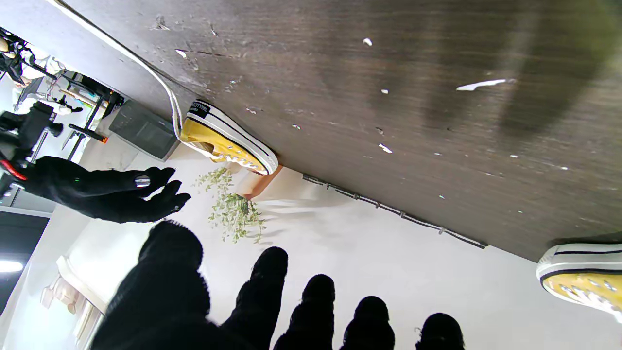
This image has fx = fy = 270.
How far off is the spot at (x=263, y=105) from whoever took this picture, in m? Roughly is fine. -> I'd say 0.29 meters.
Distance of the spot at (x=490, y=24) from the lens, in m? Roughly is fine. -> Estimated at 0.09 meters.
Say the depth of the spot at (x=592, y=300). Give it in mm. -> Maybe 222 millimeters.
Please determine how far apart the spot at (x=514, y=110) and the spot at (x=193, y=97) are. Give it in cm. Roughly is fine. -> Somewhere around 39 centimeters.
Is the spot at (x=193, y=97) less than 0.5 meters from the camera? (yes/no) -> Yes
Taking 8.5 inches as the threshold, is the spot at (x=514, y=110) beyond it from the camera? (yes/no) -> No
